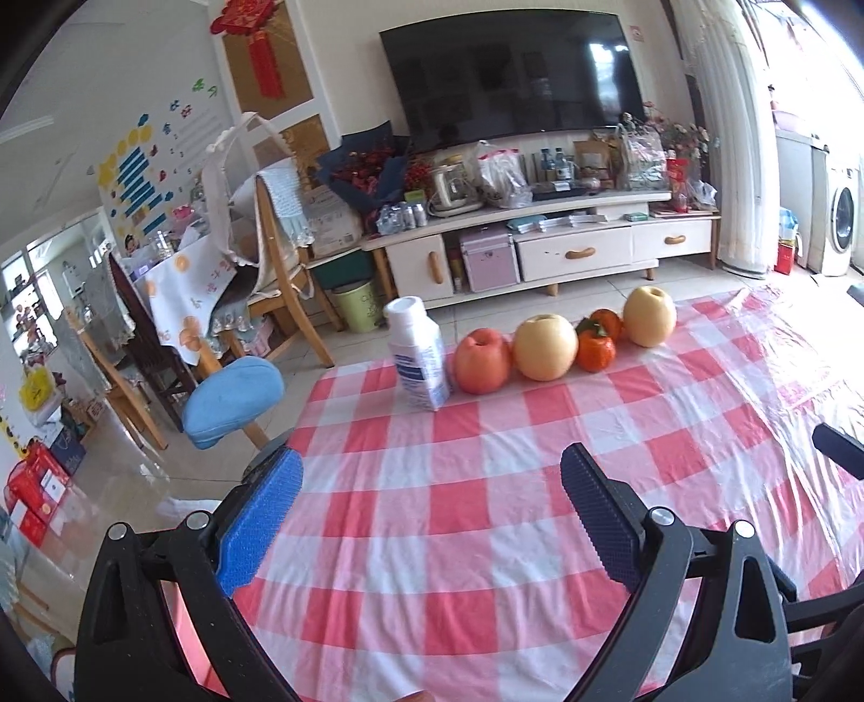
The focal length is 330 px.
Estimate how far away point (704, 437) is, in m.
0.25
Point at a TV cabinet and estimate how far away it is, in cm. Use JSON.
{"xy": [540, 254], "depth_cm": 132.7}
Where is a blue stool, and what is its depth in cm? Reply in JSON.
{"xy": [233, 400], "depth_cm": 62.2}
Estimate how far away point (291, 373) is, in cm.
151.6
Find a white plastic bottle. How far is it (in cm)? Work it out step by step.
Position in the image: (417, 360)
Endpoints: (404, 296), (433, 411)
Size in the image = √((433 − 404)² + (411 − 296)²) = 119 px
True size ≈ 14.3 cm
Distance = focal length × true size ÷ size in the image = 330 × 14.3 ÷ 119 = 39.7 cm
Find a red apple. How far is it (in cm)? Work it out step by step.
Position in the image: (481, 360)
Endpoints: (481, 328), (481, 395)
Size in the image = 395 − 328 = 67 px
True size ≈ 8.0 cm
Distance = focal length × true size ÷ size in the image = 330 × 8.0 ÷ 67 = 39.4 cm
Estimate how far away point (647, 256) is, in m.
1.29
